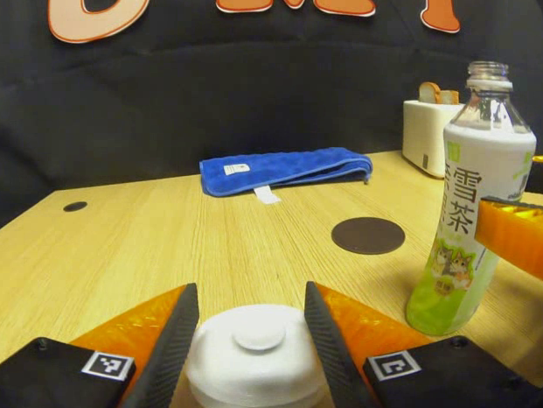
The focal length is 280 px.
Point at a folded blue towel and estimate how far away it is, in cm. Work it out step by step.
Pixel: (287, 170)
Edges: (201, 179), (370, 160)
Size in pixels = √((370 - 201)² + (179 - 160)²) = 170 px
True size ≈ 36.0 cm
Depth = focal length · true size / size in pixels = 280 · 36.0 / 170 = 59.3 cm
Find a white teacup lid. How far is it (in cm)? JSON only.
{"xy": [256, 365], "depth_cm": 10.3}
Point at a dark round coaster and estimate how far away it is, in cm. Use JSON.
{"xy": [368, 236], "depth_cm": 33.6}
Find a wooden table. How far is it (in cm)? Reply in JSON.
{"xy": [142, 248], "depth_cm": 37.1}
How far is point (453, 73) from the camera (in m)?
0.570
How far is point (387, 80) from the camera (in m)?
0.588
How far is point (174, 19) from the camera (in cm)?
51.3
